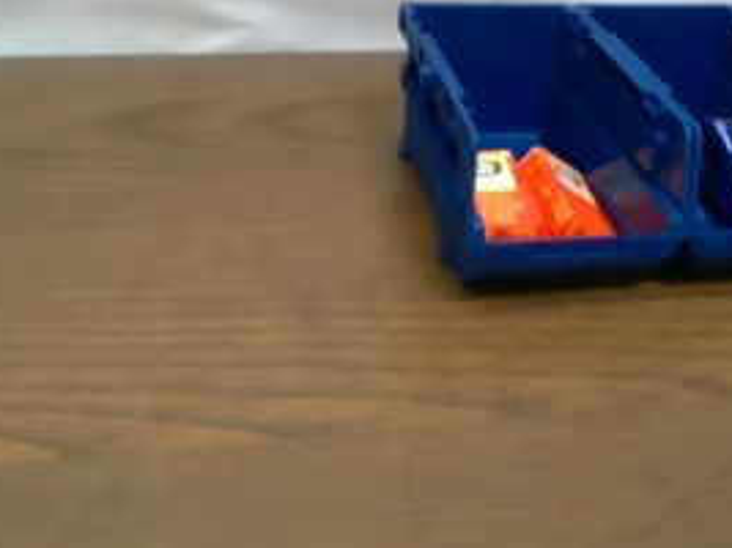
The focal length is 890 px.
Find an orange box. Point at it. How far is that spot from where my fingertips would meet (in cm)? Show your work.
Where the fingertips would meet: pixel (358, 512), depth ≈ 9.6 cm
Orange box: pixel (555, 182), depth ≈ 42.0 cm
Ahead = object depth − fingertip depth = 42.0 − 9.6 = 32.4 cm
Right of the fingertips ≈ 9.4 cm
Down from the fingertips ≈ -3.6 cm
Total distance = √(ahead² + right² + down²) = √(32.4² + 9.4² + (-3.6)²) = 33.9 cm
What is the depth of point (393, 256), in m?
0.425
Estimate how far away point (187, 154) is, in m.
0.496
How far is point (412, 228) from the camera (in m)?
0.444
